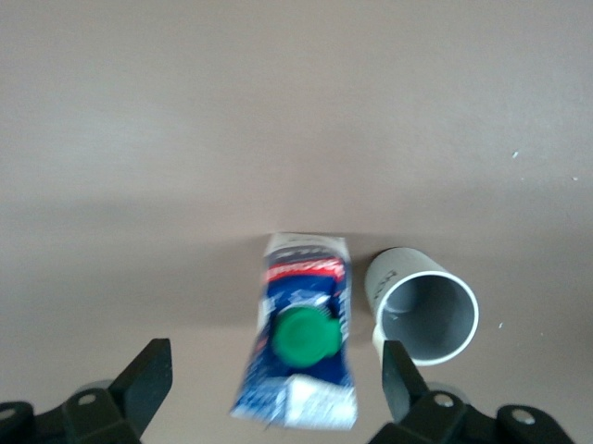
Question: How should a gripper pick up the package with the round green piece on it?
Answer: Grip it gently around its sides so that the packaging isn't crushed or torn.

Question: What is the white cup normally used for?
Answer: It is normally used for holding drinks.

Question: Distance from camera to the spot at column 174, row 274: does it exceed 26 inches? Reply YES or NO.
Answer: NO

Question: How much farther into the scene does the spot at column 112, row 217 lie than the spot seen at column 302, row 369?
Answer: 7.3 inches

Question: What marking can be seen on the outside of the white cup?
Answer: Dark lettering

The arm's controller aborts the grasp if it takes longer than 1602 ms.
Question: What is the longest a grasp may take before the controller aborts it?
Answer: A grasp may take at most 1602 ms.

